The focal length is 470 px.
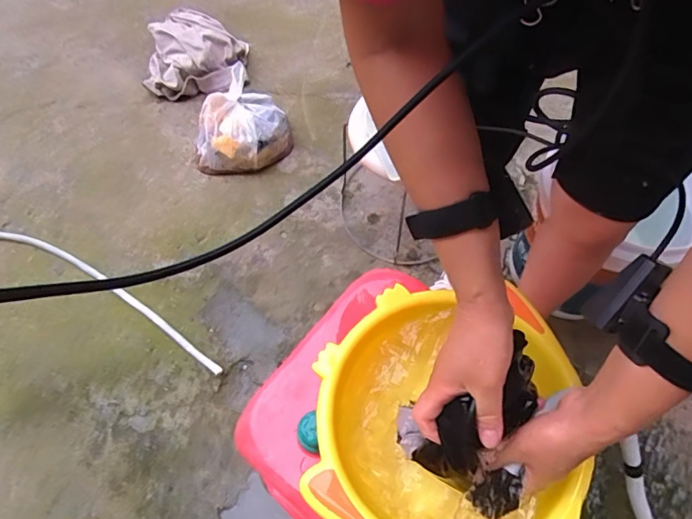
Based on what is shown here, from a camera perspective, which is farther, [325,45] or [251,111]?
[325,45]

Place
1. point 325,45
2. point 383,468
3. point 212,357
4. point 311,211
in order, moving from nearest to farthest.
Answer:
1. point 383,468
2. point 212,357
3. point 311,211
4. point 325,45

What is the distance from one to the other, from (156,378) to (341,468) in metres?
0.741

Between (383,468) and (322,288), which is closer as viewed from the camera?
(383,468)

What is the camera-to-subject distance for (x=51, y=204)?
1.267 m

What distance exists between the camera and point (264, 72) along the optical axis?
147.4cm

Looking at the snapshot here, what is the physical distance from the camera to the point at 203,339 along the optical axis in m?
1.081

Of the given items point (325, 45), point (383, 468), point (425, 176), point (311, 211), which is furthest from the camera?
point (325, 45)

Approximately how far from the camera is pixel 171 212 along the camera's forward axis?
1.252 metres

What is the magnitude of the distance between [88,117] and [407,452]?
139.2 cm

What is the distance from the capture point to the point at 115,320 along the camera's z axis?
1.115 metres

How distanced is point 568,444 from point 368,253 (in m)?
0.831

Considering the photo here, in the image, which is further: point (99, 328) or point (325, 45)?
point (325, 45)

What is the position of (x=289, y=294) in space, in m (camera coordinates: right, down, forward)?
(-0.135, 0.084, 1.133)

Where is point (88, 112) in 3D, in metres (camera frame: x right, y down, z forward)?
(-0.759, -0.434, 1.404)

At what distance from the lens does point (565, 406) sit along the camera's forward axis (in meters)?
0.387

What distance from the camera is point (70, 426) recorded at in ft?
3.313

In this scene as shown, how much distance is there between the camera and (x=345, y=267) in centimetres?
116.4

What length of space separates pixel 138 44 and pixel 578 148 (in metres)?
1.452

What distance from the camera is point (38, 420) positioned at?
3.350 feet

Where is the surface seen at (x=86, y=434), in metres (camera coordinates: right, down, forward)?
(-0.549, 0.370, 0.999)

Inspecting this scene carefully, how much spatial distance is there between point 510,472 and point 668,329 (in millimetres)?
186

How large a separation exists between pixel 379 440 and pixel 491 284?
229 mm
